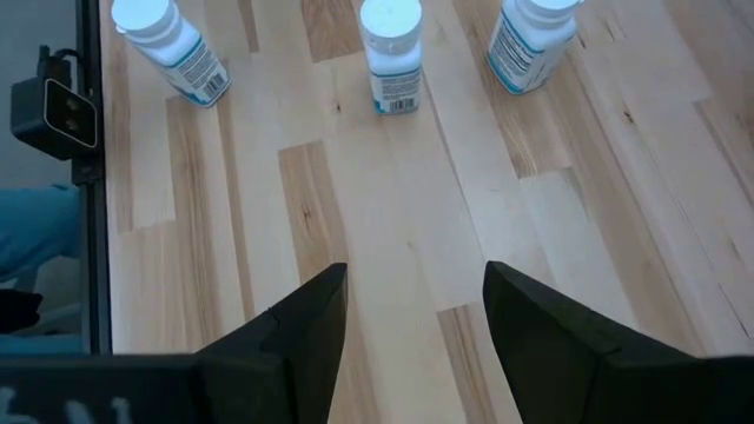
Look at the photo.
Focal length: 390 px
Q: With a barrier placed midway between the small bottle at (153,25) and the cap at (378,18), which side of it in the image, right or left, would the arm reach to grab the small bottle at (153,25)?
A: left
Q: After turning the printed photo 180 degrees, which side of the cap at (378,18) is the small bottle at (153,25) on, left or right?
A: right
